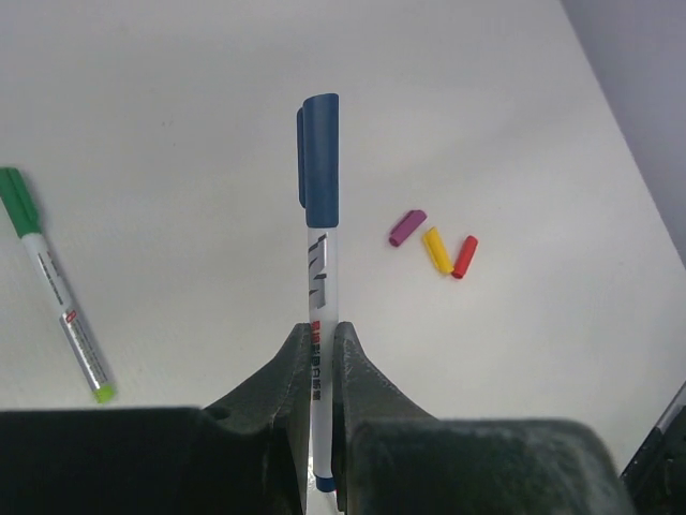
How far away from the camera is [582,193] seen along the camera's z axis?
0.50m

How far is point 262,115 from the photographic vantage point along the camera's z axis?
319 millimetres

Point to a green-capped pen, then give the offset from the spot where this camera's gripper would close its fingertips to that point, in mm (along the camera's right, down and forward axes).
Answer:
(59, 300), offset (-150, -3, 78)

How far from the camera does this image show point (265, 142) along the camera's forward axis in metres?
0.32

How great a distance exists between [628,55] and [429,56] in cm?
34.0

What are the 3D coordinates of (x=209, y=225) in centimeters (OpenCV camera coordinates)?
(-9.4, -2.4, 28.2)

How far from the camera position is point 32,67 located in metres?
0.25

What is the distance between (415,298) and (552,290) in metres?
0.18

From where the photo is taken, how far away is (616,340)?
46.7 cm

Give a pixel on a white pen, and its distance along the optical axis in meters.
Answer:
(319, 280), 0.139 meters

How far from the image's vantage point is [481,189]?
415mm

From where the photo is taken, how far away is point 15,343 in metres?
0.22

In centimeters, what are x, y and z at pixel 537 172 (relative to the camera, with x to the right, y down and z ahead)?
(21.2, -9.9, 46.4)

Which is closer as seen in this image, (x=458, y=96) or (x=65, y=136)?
(x=65, y=136)

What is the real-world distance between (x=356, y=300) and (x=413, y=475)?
0.29m

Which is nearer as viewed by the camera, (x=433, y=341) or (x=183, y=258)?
(x=183, y=258)

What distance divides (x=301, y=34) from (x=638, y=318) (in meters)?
0.49

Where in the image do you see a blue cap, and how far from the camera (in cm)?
(321, 161), 13.1 cm

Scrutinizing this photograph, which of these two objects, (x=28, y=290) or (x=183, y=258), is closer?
(x=28, y=290)

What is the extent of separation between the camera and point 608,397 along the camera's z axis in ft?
1.44
